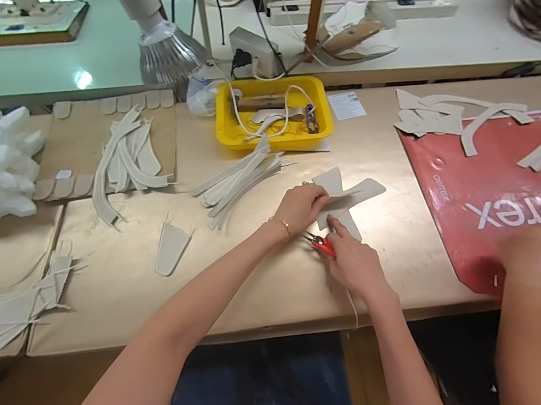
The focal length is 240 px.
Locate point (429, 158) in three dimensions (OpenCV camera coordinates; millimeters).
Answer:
(347, -96, 524)

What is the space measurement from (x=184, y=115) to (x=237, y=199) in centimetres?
26.4

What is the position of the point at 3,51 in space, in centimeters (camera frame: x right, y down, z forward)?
(-86.7, -49.1, 77.8)

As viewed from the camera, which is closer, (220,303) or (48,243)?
(220,303)

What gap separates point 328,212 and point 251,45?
0.421 meters

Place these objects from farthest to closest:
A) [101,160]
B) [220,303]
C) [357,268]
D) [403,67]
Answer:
1. [403,67]
2. [101,160]
3. [357,268]
4. [220,303]

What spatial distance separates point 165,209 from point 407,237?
470 millimetres

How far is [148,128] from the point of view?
0.555 m

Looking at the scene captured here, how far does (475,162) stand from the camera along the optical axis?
517 mm

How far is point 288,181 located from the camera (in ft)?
1.674

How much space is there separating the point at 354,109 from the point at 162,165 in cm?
47.1

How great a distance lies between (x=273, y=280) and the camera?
42.9 centimetres

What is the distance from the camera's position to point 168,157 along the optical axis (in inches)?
20.73

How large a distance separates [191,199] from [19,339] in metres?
0.353

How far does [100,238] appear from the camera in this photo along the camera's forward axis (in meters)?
0.457

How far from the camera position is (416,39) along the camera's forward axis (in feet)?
2.094

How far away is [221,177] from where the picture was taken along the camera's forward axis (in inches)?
19.76

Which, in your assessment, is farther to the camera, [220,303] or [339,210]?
[339,210]

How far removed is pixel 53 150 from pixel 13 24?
0.437 meters

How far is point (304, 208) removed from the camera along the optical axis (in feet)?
1.351

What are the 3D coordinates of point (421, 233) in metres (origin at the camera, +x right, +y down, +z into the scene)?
(0.286, 0.058, 0.454)

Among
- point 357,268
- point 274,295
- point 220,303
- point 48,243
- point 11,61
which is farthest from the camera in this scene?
point 11,61

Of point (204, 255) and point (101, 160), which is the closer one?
point (204, 255)
